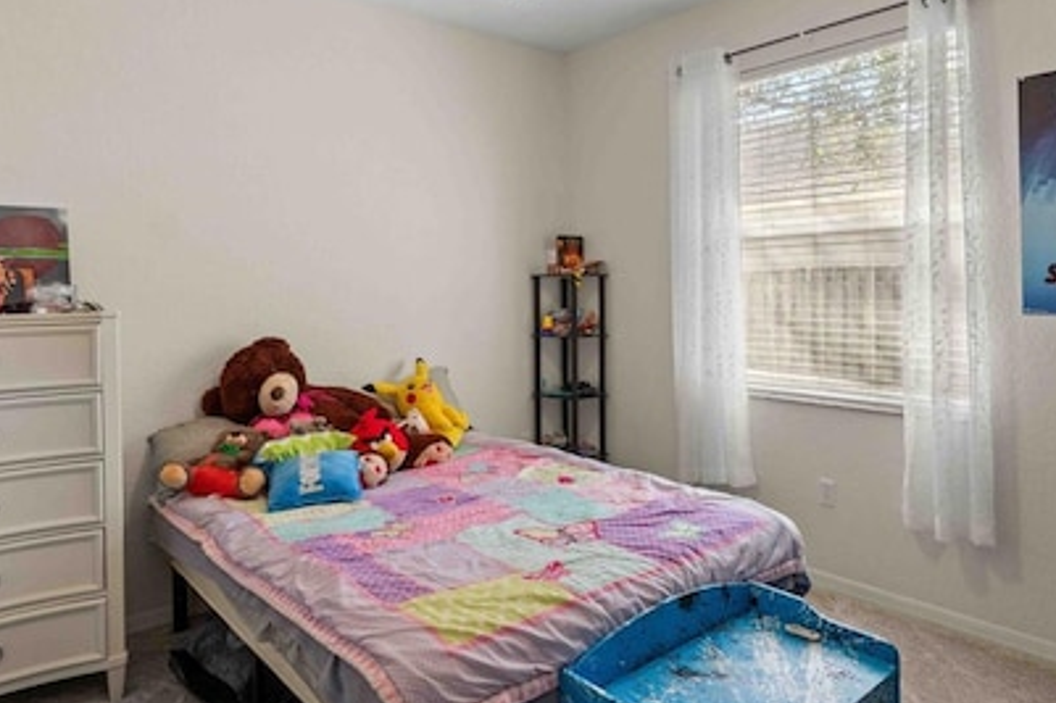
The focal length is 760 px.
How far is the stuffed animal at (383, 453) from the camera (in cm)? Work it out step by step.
Opposite edges: (374, 408), (374, 487)
True size ≈ 31.6 cm
Apparent size = 487 - 408 = 79 px
Depth = focal length * true size / apparent size = 760 * 31.6 / 79 = 304.0 cm
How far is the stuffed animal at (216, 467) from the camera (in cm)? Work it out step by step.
Opposite edges: (158, 474), (266, 476)
True size ≈ 37.9 cm
Apparent size = sqrt((266 - 158)^2 + (476 - 474)^2) = 108 px
Depth = focal length * true size / apparent size = 760 * 37.9 / 108 = 266.7 cm
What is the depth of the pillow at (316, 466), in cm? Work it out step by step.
Opposite edges: (260, 467), (358, 454)
True size ≈ 34.0 cm
Apparent size = sqrt((358 - 260)^2 + (467 - 454)^2) = 99 px
Depth = focal length * true size / apparent size = 760 * 34.0 / 99 = 261.0 cm
